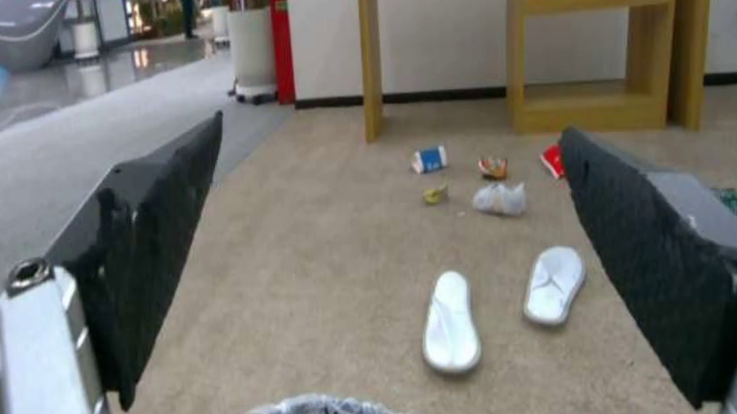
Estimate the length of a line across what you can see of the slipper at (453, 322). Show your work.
Actual size ≈ 8.0 cm
Endpoints: (427, 322), (472, 322)
Apparent size = 472 − 427 = 45 px
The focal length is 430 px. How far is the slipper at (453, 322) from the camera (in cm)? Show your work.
Depth = focal length × actual size / apparent size = 430 × 8.0 / 45 = 76.4 cm
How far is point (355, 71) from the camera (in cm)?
236.6
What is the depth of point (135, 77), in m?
4.147
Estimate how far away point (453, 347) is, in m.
0.727
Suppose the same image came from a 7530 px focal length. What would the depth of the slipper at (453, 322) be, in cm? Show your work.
Depth = focal length × actual size / apparent size = 7530 × 8.0 / 45 = 1338.7 cm
